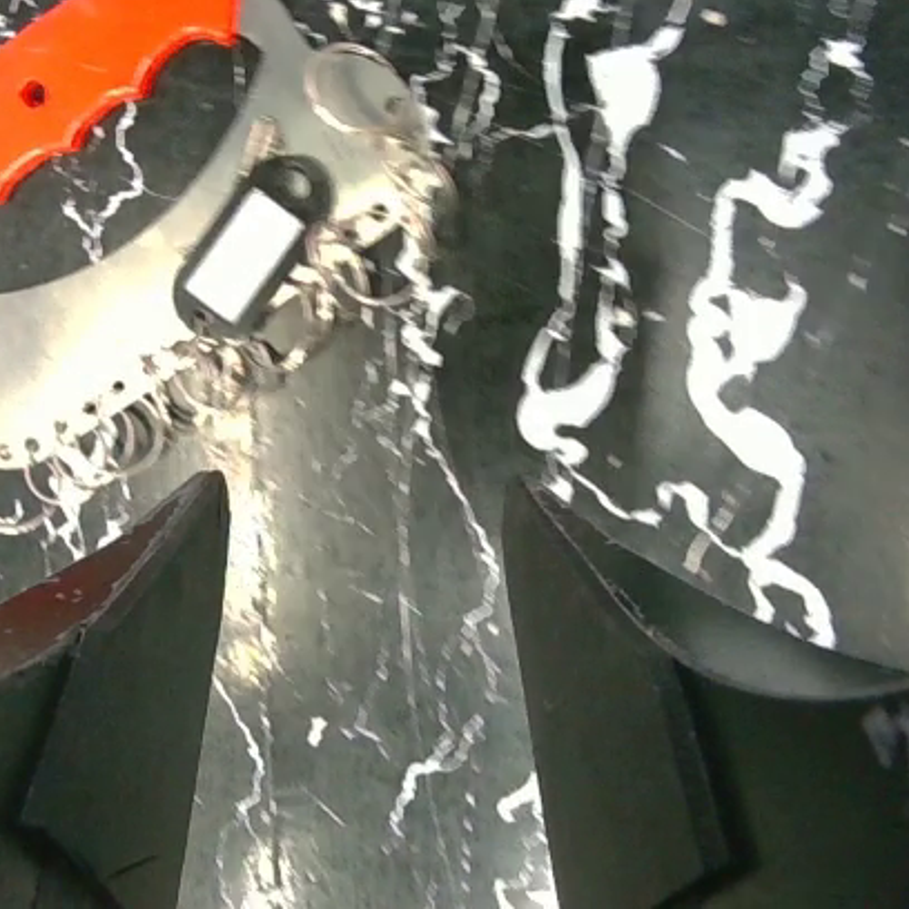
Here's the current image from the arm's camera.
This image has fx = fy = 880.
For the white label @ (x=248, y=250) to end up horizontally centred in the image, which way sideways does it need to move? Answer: Right.
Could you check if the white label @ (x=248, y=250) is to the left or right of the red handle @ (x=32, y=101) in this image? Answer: Right.
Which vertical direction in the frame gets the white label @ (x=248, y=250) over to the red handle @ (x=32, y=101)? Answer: Up.
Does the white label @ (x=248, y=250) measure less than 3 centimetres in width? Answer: Yes.
